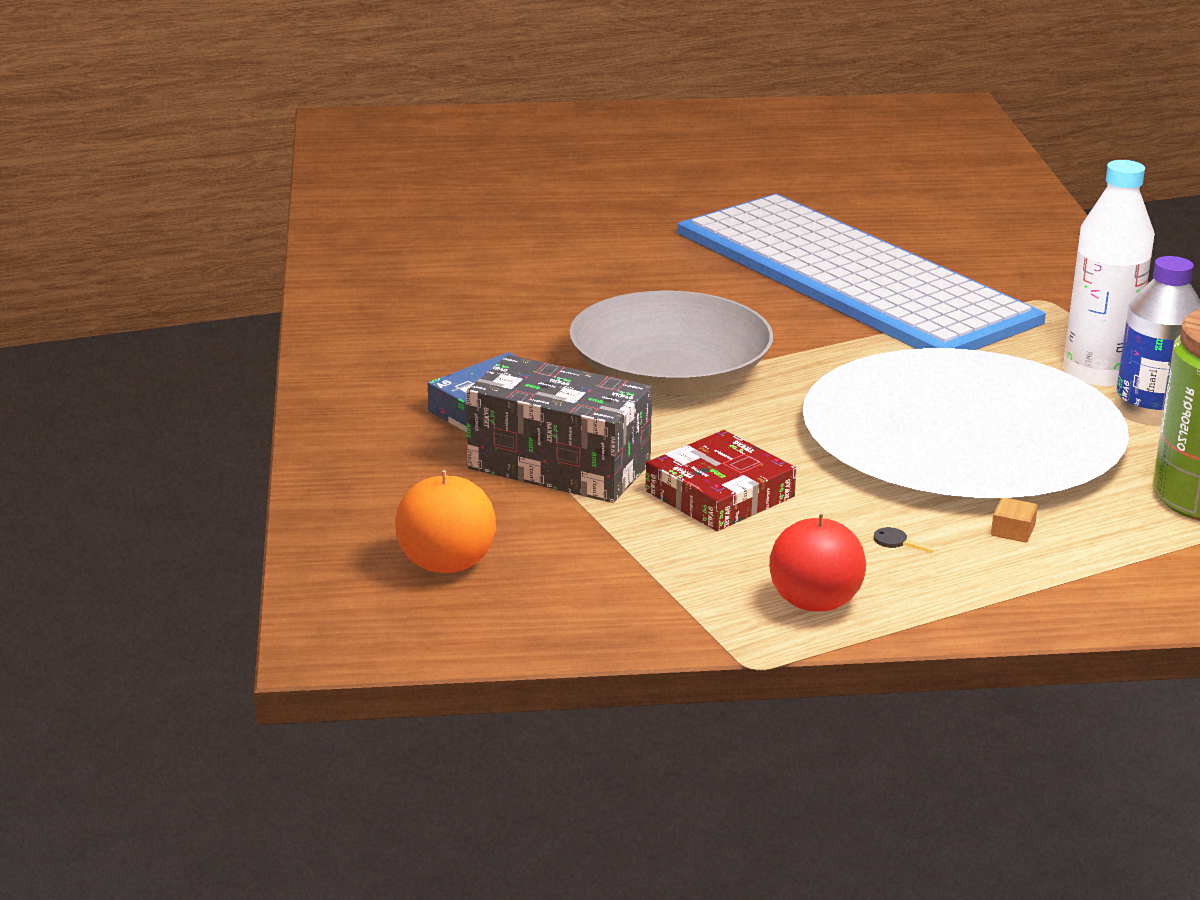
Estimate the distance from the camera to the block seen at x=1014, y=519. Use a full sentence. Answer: From the viewpoint of this photo, the block seen at x=1014, y=519 is 1.56 m away.
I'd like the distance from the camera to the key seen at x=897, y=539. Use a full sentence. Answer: From the viewpoint of this photo, the key seen at x=897, y=539 is 1.57 m away.
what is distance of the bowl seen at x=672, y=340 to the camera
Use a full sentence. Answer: The range from the camera to the bowl seen at x=672, y=340 is 1.85 m.
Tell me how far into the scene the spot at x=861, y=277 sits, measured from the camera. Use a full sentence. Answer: Seen from the camera, the spot at x=861, y=277 lies at a depth of 1.96 m.
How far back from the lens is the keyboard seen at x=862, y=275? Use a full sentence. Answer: The distance between the lens and the keyboard seen at x=862, y=275 is 1.96 m.
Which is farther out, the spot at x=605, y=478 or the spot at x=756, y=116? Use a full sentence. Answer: Of the spot at x=605, y=478 and the spot at x=756, y=116, the one with the larger depth is the spot at x=756, y=116.
